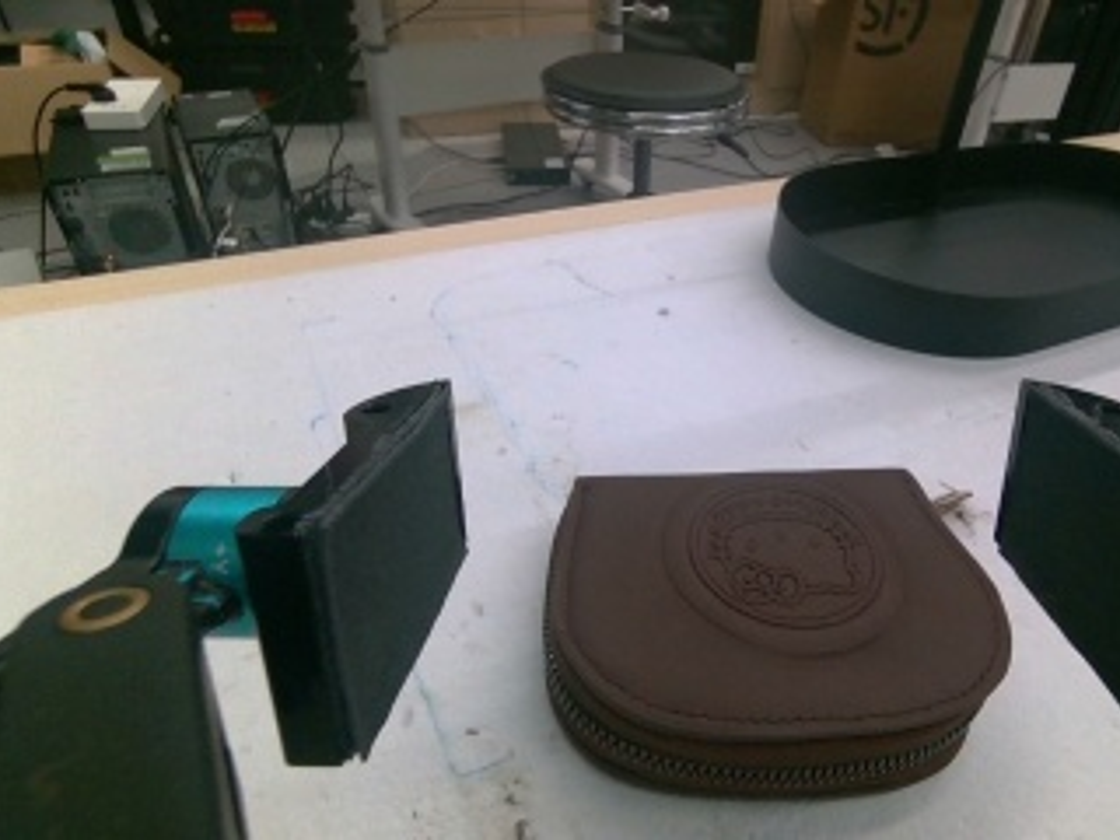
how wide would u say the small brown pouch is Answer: 10.7 centimetres
